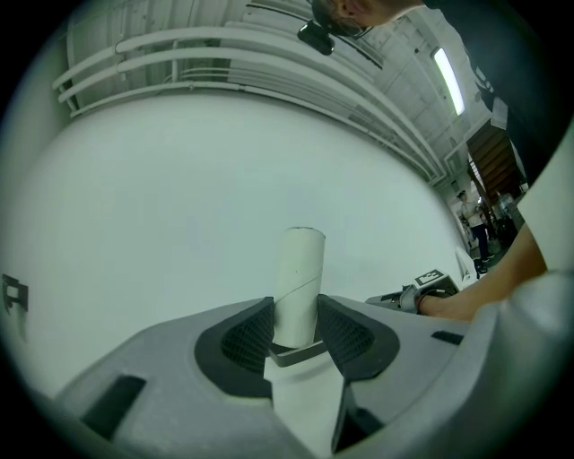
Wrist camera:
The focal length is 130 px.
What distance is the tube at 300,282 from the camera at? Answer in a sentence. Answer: Measured from the camera, the tube at 300,282 is 4.4 in away.
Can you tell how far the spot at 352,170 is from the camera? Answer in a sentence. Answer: The spot at 352,170 appears at a camera distance of 30.6 in.
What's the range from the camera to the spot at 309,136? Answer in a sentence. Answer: The camera is separated from the spot at 309,136 by 31.7 in.
